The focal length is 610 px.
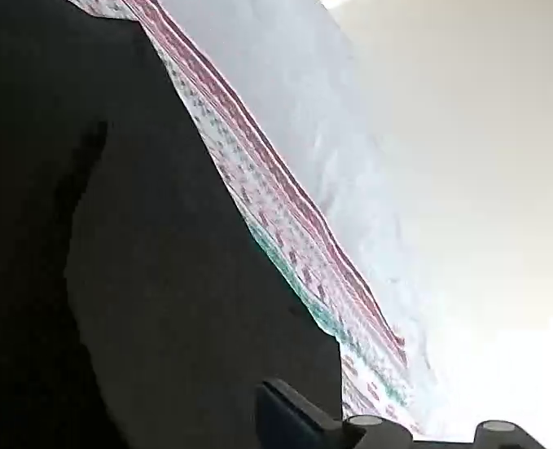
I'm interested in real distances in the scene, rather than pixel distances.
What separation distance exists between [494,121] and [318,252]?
156.7 centimetres

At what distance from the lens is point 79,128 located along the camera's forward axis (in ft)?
0.758

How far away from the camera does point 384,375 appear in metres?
0.617

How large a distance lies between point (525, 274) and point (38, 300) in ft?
5.308

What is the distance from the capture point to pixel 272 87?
63.4 centimetres

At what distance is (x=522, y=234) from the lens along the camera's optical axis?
5.433ft

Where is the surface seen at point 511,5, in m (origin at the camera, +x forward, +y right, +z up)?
(2.128, 0.954, 0.831)

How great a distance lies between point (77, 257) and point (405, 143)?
1917mm

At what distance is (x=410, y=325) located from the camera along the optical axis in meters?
0.900

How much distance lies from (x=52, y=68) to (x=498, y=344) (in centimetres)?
151.4

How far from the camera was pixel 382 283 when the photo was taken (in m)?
0.813

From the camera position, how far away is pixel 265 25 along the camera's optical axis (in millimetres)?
747

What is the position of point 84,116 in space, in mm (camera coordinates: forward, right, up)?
(237, -78, 45)

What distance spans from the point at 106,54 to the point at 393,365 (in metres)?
0.536

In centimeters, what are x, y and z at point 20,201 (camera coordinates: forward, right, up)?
(18.5, -8.3, 0.8)

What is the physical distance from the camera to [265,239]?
1.367ft

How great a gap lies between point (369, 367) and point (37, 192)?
42.7 cm

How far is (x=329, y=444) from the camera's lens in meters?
0.097
